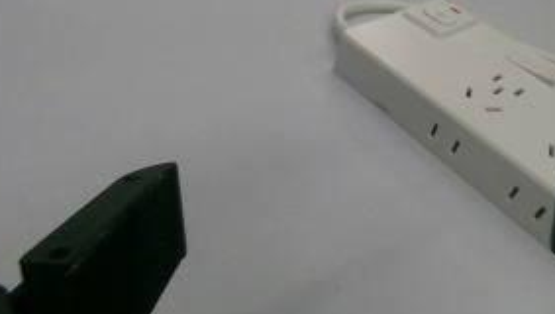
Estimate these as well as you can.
Which one is deeper in the image, the spot at pixel (267, 101) or the power strip near (516, 126)? spot at pixel (267, 101)
How much more distant from the viewpoint is the spot at pixel (248, 275) than the spot at pixel (148, 236), in centimetres? Leave out the unit. 6.4
Say the depth of the spot at pixel (493, 18). Report lengths in centimetres. Leave out the unit. 28.6
Nearer to camera: the spot at pixel (552, 201), or the spot at pixel (536, 16)? spot at pixel (552, 201)
If I'm looking through this camera, how far away is the spot at pixel (301, 220), in centimetres? Leave out the unit. 16.3
